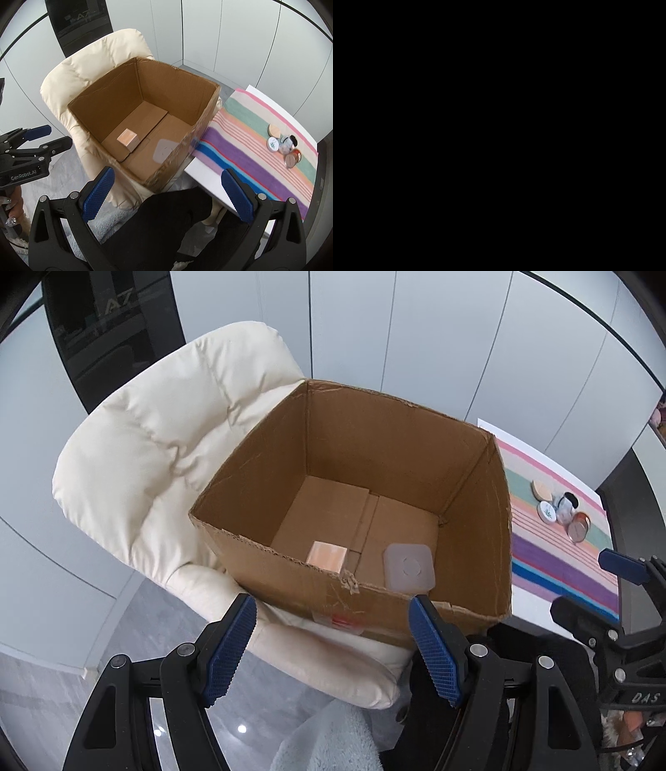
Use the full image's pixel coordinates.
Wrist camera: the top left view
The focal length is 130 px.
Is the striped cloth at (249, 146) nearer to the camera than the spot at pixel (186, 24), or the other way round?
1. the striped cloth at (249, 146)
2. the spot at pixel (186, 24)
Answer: 1
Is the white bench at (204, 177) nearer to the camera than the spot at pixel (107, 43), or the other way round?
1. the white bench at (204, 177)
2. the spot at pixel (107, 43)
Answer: 1
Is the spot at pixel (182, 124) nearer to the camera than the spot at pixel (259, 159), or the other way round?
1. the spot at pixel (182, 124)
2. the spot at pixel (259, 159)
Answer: 2
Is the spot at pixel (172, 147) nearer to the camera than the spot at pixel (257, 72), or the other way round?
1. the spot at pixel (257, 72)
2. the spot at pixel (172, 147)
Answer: 2
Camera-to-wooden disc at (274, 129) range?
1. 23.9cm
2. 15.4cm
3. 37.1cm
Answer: 3
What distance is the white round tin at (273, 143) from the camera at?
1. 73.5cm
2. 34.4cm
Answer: 2
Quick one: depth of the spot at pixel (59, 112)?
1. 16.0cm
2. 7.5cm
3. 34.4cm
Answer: 3
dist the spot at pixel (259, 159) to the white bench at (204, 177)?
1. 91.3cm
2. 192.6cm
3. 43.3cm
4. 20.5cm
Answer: 4
